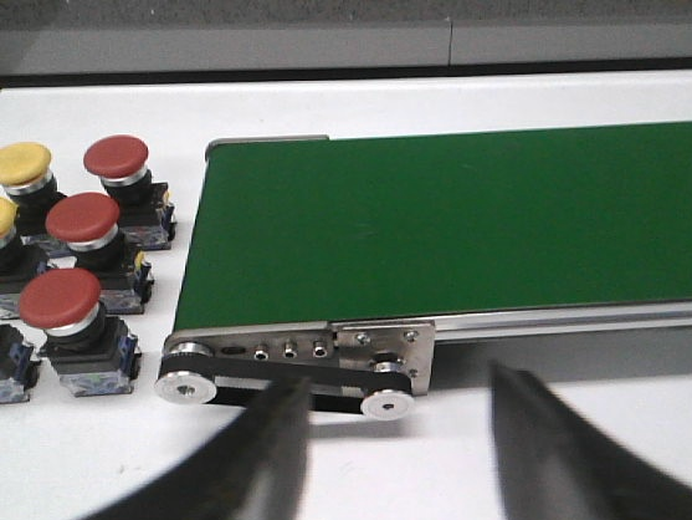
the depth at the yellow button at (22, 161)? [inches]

14.7

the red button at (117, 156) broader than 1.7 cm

yes

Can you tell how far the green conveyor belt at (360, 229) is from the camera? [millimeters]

344

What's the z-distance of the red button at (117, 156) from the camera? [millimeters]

377

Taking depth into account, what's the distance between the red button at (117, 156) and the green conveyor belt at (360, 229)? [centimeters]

16.2

